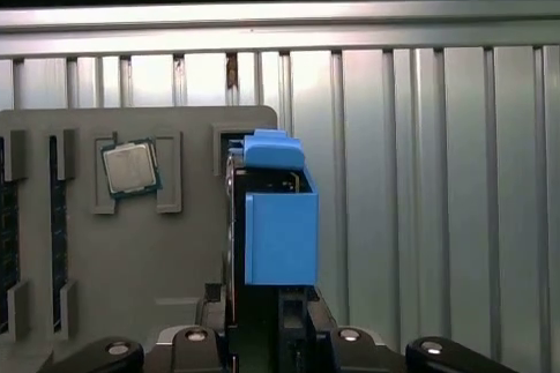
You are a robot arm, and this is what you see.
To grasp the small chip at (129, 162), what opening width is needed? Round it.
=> I'd put it at 4cm.
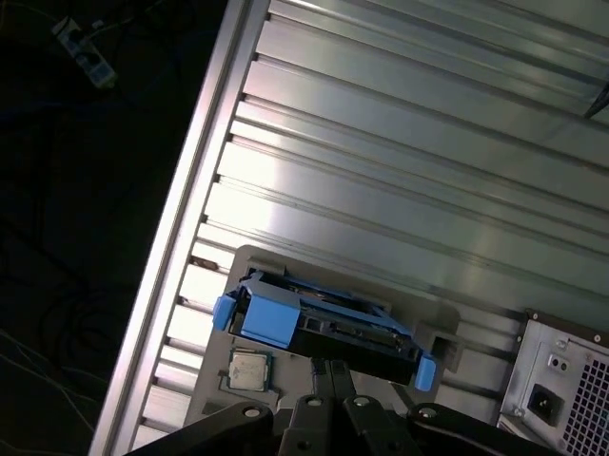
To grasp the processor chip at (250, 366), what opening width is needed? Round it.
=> I'd put it at 3cm.
